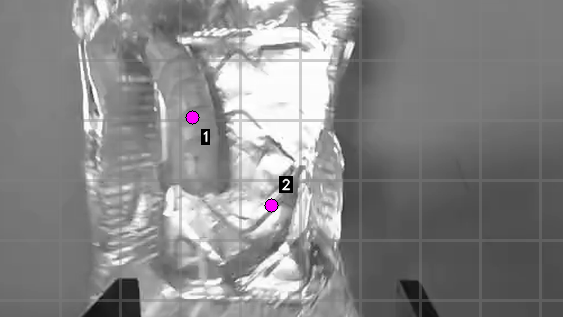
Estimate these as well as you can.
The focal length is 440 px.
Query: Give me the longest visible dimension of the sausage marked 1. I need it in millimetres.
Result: 97
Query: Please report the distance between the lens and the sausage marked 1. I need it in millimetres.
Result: 263
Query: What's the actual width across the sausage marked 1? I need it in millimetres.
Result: 32
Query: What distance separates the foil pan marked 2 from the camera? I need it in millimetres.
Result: 266
